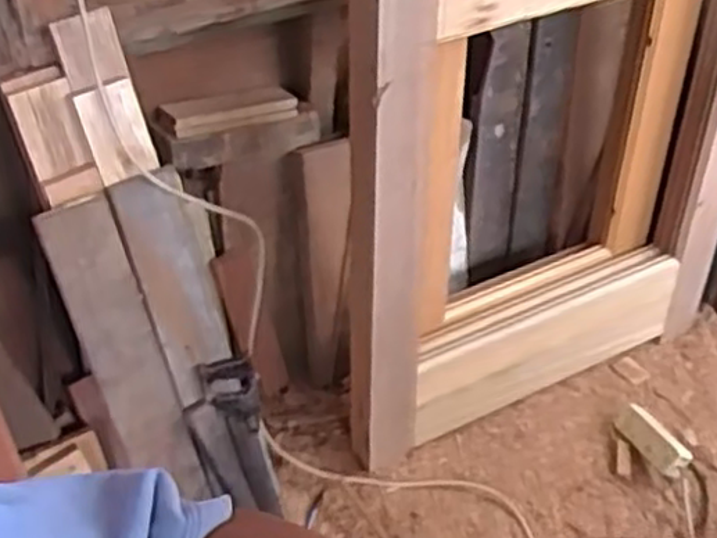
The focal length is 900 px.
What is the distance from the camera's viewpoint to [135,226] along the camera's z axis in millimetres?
1341

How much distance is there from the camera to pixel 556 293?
5.667 feet

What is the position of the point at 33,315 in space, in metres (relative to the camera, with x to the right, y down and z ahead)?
(-0.548, 0.078, 1.487)

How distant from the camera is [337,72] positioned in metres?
1.752

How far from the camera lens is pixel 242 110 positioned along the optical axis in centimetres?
163.2

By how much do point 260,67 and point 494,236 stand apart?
614mm

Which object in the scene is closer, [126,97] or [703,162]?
[126,97]

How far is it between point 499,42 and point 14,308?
39.55 inches

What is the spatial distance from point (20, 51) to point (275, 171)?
0.525m

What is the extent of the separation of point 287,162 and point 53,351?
0.542 meters

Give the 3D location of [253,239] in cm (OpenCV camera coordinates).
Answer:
(-19.9, -5.7, 167.0)

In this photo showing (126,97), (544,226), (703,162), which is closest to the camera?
(126,97)

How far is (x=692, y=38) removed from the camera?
5.177 feet

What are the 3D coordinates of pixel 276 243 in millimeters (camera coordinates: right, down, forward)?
(-160, -51, 1724)

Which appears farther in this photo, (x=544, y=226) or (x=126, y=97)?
(x=544, y=226)

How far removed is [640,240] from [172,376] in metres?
0.969

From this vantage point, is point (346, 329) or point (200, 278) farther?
point (346, 329)

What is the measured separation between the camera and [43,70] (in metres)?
1.297

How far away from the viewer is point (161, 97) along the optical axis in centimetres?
164.8

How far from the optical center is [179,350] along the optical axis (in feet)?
4.613

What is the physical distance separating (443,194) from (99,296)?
0.588 metres

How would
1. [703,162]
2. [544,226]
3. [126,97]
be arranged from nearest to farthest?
[126,97] < [703,162] < [544,226]

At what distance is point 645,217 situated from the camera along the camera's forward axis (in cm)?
179.2
